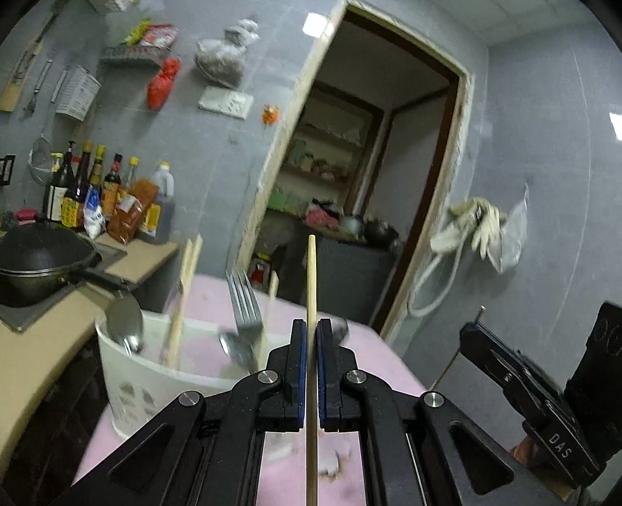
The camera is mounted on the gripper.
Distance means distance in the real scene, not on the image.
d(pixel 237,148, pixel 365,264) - 92.4 cm
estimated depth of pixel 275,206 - 195.4 cm
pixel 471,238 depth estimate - 85.7 cm
